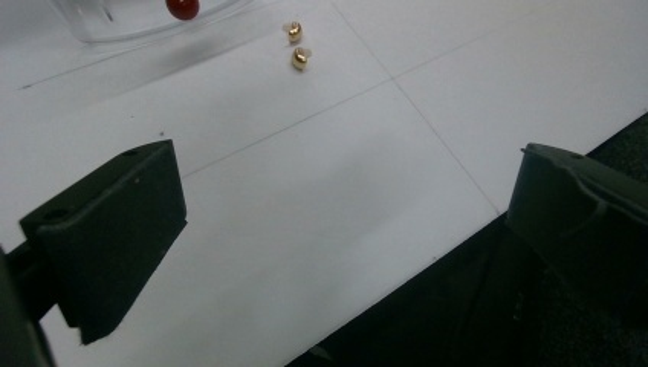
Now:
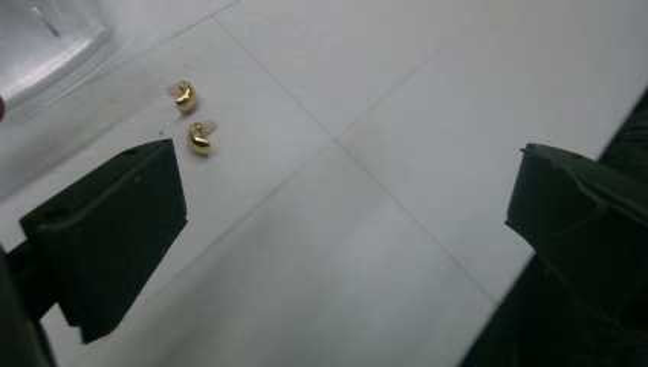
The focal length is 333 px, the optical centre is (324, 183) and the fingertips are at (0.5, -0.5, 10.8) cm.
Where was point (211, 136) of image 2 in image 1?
[307, 59]
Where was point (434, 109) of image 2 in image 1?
[474, 74]
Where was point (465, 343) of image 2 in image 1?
[462, 233]
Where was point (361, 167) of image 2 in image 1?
[408, 100]
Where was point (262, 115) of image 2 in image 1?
[343, 53]
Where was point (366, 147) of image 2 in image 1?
[414, 88]
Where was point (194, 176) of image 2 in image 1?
[291, 81]
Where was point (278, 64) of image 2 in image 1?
[361, 24]
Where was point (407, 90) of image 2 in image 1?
[454, 57]
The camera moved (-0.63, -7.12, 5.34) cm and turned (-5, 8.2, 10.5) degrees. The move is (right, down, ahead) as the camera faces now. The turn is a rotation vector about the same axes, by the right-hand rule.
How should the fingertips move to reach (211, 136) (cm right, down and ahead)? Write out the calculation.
Same point in image 1: (307, 59)
Lens distortion: small
Corrected for the turn = (307, 59) rotated by (5, -8.2, -10.5) degrees = (231, 32)
Parallax in y = 32 - 136 = -104 px
Pixels from centre = 32 - 183 = -151 px
Depth = (focal length * move down - pixels from centre * move ahead) / parallax = (333 * (-7.12) - (-151) * 5.34) / (-104) = (-2370.96 - (-806.34)) / (-104) = -1564.62 / (-104) = 15.0 cm
Right of the camera = (x - centre x) * depth / focal length = (211 - 324) * 15.0 / 333 = -5.1 cm
Down from the camera = (y - centre y) * depth / focal length = (136 - 183) * 15.0 / 333 = -2.1 cm
From the fingertips = (right, down, depth) - fingertips = (-5.1, -2.1, 15.0) - (0.5, -0.5, 10.8) = (-5.6, -1.6, 4.2) cm
Between the fingers? no
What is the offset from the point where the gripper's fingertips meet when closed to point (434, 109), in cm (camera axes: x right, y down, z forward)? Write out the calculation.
Same point in image 1: (474, 74)
Lens distortion: small
Corrected for the turn = (474, 74) rotated by (5, -8.2, -10.5) degrees = (400, 26)
Parallax in y = 26 - 109 = -83 px
Pixels from centre = 26 - 183 = -157 px
Depth = (focal length * move down - pixels from centre * move ahead) / parallax = (333 * (-7.12) - (-157) * 5.34) / (-83) = (-2370.96 - (-838.38)) / (-83) = -1532.58 / (-83) = 18.5 cm
Right of the camera = (x - centre x) * depth / focal length = (434 - 324) * 18.5 / 333 = 6.1 cm
Down from the camera = (y - centre y) * depth / focal length = (109 - 183) * 18.5 / 333 = -4.1 cm
From the fingertips = (right, down, depth) - fingertips = (6.1, -4.1, 18.5) - (0.5, -0.5, 10.8) = (5.6, -3.6, 7.7) cm
Between the fingers? no
